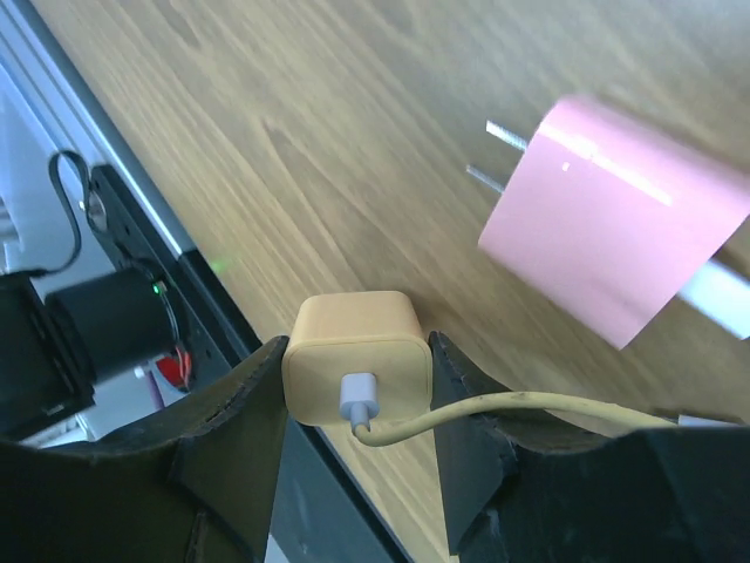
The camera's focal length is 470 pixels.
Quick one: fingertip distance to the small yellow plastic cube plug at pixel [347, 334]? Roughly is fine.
2 centimeters.
